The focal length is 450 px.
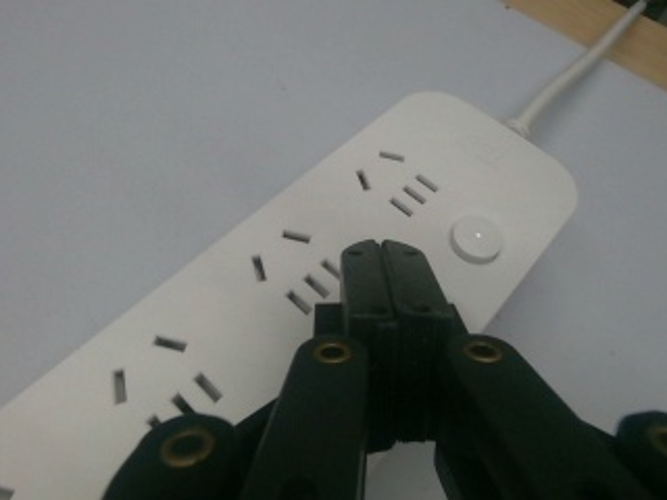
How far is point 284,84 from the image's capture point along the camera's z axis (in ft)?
0.67

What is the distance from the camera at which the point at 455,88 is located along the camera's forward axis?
210 mm

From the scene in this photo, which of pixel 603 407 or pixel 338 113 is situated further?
pixel 338 113

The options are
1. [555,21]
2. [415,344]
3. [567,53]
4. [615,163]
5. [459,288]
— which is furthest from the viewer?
[555,21]

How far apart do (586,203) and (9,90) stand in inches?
9.53

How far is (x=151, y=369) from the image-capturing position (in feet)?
0.34

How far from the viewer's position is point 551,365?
0.479ft

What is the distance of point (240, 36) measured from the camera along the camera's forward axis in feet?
0.71

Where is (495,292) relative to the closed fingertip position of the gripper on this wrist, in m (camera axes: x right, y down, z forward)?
(0.035, 0.005, 0.009)

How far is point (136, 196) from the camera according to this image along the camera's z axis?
16.5 cm

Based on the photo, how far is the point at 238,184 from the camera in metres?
0.17

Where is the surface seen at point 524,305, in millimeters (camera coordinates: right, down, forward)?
(65, 19, 156)

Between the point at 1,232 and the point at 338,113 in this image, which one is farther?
the point at 338,113

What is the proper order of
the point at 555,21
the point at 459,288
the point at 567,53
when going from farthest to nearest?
the point at 555,21 → the point at 567,53 → the point at 459,288

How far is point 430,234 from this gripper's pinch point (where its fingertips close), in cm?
2.8

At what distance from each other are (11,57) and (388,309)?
21.4 centimetres

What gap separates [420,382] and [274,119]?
14.3 centimetres

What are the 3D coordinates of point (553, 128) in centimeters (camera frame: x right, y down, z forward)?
(9.8, -5.4, 20.2)

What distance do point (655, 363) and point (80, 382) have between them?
0.17 metres

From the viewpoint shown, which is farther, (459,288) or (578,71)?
(578,71)

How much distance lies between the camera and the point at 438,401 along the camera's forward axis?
0.07 metres

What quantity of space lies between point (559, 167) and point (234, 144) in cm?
11.9

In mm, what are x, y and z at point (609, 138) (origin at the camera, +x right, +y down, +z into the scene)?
(123, -50, 202)

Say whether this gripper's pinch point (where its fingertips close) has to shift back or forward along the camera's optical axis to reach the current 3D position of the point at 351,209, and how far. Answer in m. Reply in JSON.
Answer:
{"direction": "forward", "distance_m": 0.018}

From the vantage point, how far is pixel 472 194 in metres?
0.14

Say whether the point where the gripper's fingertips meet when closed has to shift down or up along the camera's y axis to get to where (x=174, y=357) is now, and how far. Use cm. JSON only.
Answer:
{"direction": "down", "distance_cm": 1.8}

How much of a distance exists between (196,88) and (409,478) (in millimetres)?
171
